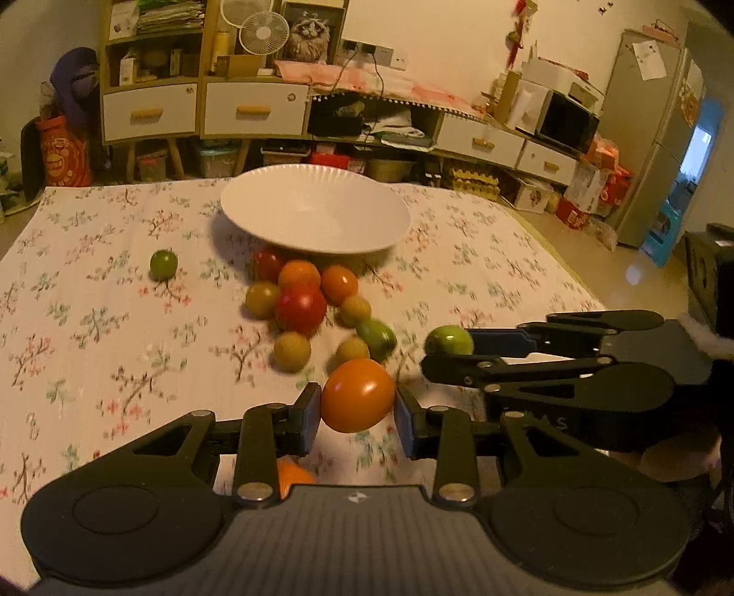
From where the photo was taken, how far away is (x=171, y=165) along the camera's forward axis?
1.09 meters

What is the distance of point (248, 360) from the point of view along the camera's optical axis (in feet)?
0.79

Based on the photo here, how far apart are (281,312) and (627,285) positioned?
183.7cm

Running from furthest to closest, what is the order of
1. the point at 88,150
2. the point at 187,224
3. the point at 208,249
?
1. the point at 88,150
2. the point at 187,224
3. the point at 208,249

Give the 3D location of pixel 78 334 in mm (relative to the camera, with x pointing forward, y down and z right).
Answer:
(214, 17, -231)

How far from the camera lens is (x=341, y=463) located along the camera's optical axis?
198 millimetres

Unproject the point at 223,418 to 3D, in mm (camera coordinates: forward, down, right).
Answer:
(204, 68, -87)

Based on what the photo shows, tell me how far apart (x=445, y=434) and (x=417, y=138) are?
4.439ft

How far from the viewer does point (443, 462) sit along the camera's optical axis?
0.07m

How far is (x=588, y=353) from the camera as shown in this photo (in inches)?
6.47

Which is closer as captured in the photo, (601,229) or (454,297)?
(454,297)

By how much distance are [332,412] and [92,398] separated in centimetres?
18.3

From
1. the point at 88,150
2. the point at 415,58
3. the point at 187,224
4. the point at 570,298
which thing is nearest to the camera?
the point at 187,224

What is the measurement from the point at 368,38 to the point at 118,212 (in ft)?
4.34

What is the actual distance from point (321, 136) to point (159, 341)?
112.6 cm

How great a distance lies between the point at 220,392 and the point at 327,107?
1.15 metres

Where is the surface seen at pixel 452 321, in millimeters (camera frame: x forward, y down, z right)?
(309, 6, 89)

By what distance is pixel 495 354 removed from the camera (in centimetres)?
20.2

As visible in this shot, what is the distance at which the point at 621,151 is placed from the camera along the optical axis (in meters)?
1.39

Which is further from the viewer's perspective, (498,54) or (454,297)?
(498,54)

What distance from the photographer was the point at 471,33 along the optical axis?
112.9 centimetres

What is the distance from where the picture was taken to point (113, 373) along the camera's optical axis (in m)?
0.20

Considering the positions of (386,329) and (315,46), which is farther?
(315,46)
